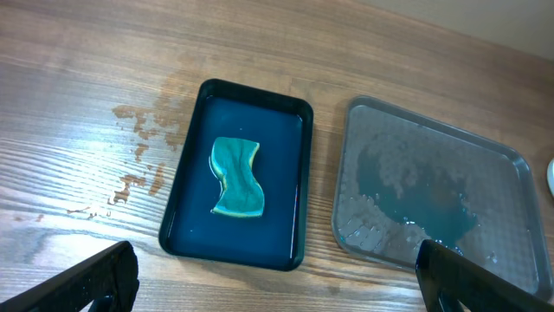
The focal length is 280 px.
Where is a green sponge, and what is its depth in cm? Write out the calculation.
Location: (241, 202)
Edges: (234, 139), (239, 216)
Size in the image = sqrt((239 - 234)^2 + (216 - 139)^2) = 77 px
Physical size ≈ 11.3 cm
Depth = focal length * physical size / size in the image = 280 * 11.3 / 77 = 41.1 cm
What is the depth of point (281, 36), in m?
0.57
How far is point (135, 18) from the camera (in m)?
0.51
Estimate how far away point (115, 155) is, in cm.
40.1
